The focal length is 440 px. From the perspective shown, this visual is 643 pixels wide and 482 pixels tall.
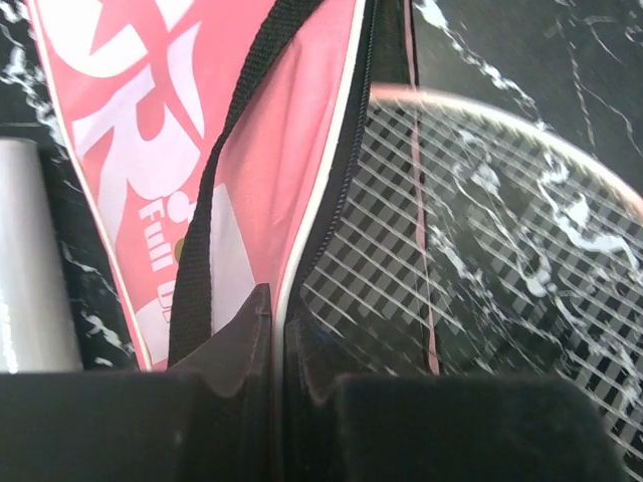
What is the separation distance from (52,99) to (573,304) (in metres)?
0.37

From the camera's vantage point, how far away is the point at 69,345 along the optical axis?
0.28 metres

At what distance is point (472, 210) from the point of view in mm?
288

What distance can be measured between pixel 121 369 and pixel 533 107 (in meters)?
0.33

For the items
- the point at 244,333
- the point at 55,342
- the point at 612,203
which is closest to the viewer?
the point at 244,333

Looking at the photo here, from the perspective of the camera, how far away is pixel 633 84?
0.28 metres

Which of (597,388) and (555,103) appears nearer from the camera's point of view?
(555,103)

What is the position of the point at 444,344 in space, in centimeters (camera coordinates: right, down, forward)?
(8.2, 7.0, 29.9)

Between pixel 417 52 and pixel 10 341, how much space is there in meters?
0.30

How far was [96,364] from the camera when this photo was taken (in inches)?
11.68

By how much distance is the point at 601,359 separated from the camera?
0.991 feet

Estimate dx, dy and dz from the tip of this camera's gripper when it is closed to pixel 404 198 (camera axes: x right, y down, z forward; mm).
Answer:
(68, -47, 138)

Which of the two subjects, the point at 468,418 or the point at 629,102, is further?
the point at 629,102

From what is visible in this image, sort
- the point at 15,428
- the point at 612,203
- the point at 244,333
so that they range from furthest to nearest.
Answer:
1. the point at 612,203
2. the point at 244,333
3. the point at 15,428

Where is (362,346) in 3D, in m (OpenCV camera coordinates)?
(0.027, 0.072, 0.298)

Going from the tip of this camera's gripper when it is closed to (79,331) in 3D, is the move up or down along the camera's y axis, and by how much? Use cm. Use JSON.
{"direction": "down", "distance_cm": 4.6}

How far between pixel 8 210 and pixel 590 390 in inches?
15.17

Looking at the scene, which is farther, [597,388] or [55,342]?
[597,388]

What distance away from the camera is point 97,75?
0.25 m

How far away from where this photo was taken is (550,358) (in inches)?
11.87

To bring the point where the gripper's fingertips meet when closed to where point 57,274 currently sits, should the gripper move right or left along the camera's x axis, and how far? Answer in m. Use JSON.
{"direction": "left", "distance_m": 0.158}

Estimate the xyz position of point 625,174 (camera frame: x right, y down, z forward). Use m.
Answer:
(0.189, -0.042, 0.287)

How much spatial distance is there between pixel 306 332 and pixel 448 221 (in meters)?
0.21

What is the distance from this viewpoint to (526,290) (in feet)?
0.97

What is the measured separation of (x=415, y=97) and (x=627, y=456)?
0.925 ft

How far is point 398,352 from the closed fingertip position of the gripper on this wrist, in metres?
0.17

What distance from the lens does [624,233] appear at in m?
0.29
